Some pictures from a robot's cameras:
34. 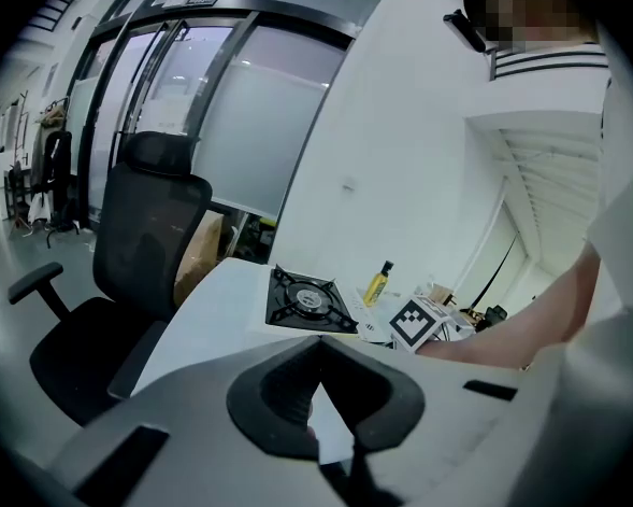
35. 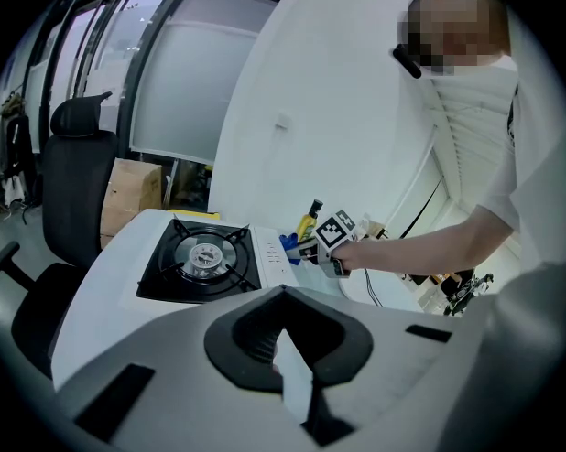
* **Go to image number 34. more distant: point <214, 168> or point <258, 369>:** Point <214, 168>.
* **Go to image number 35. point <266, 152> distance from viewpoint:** 89.7 centimetres.
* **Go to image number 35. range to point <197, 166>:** 159.1 centimetres.
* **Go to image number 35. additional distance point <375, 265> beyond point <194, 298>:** 7.8 centimetres.
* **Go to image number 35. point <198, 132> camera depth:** 92.0 centimetres.
